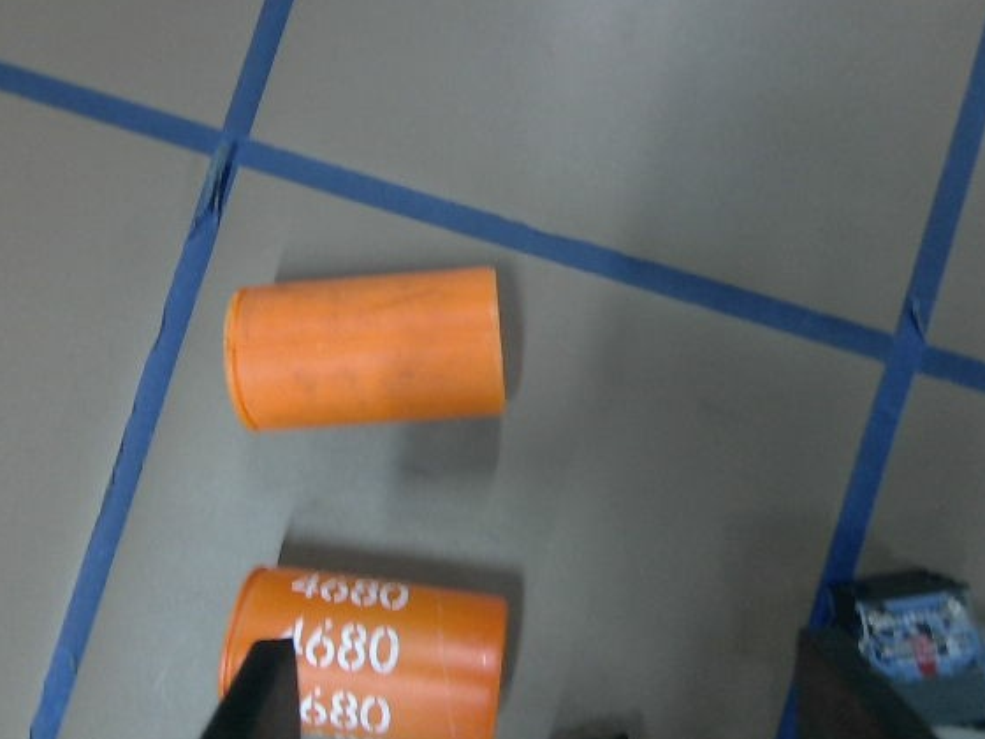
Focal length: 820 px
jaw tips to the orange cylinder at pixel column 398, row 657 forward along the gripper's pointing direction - 7.8 centimeters.
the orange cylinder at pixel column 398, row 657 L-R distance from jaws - 3.6 centimeters to the left.
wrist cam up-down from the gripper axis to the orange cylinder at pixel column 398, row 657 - 4.0 centimeters down.
